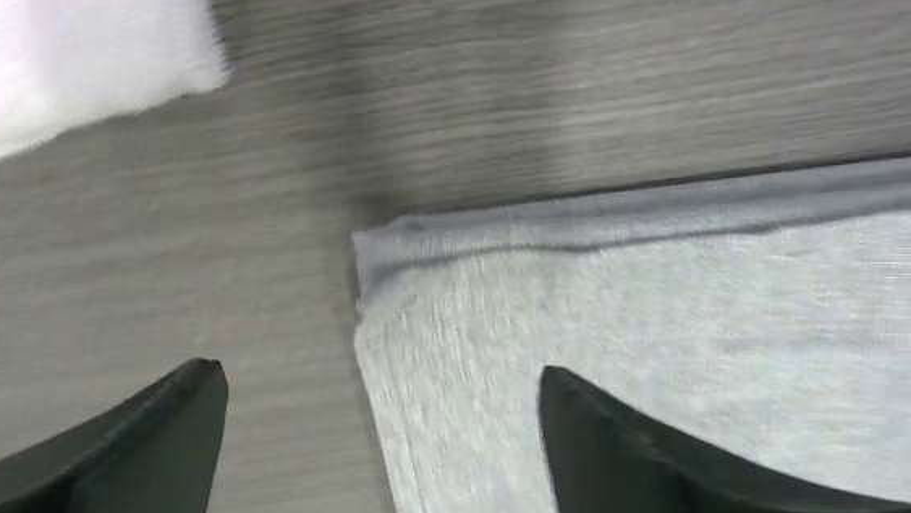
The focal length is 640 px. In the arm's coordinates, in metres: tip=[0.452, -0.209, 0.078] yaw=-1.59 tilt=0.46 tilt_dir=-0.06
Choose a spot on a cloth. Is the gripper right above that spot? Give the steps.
Cloth: at (31, 23)
Where the gripper would land: (378, 273)
Offset right in the picture ≈ -0.081 m
Offset up in the picture ≈ 0.075 m
Picture right, in the arm's axes = (cos(yaw), sin(yaw)) = (cos(-1.59), sin(-1.59)) = (-0.019, -1.000)
Picture up, in the arm's axes = (-sin(yaw), cos(yaw)) = (1.000, -0.019)
Move = offset right × picture right + offset up × picture up = -0.081 × (-0.019, -1.000) + 0.075 × (1.000, -0.019) = (0.077, 0.080) m
New position = tip + move = (0.452, -0.209) + (0.077, 0.080) = (0.529, -0.129) m
Distance to move = √(0.077² + 0.080²) = 0.111 m
Lined up (within 0.02 m)? 0.111 ≥ 0.02, so no
